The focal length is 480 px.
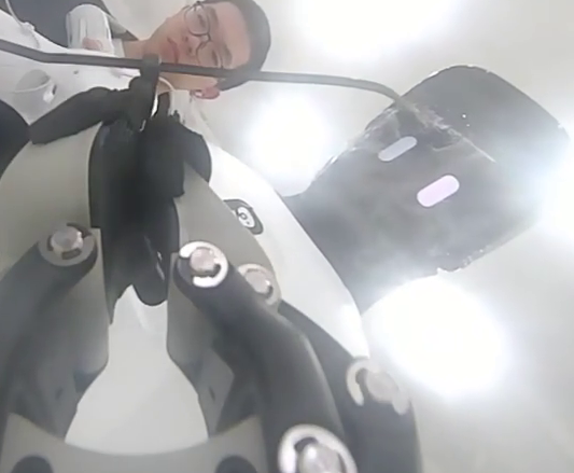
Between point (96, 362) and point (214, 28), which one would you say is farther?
point (214, 28)

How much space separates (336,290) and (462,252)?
14.7cm

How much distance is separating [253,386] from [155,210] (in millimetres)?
49

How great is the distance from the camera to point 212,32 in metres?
0.832

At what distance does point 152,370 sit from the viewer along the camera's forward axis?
11.27 inches

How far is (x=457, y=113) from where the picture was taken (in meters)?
0.493

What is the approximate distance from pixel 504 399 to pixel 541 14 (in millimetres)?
3024

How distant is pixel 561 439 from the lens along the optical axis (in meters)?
4.785

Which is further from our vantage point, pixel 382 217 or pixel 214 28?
pixel 214 28

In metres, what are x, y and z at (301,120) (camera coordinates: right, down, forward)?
(0.103, -1.029, 4.279)

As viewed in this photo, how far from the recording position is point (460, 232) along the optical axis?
48.4 cm

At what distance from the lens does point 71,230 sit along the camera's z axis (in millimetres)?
90

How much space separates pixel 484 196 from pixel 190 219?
0.419 m

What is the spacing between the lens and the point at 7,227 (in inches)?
3.62

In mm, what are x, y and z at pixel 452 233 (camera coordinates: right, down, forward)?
(133, -10, 483)

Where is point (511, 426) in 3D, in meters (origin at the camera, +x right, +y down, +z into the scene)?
(1.635, 1.410, 4.926)

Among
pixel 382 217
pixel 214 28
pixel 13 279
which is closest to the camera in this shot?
pixel 13 279

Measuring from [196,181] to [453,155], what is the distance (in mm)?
412

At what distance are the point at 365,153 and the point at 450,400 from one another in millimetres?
4838

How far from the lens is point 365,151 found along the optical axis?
505mm

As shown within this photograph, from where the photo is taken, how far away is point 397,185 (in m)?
0.483

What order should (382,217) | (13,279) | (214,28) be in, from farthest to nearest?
1. (214,28)
2. (382,217)
3. (13,279)
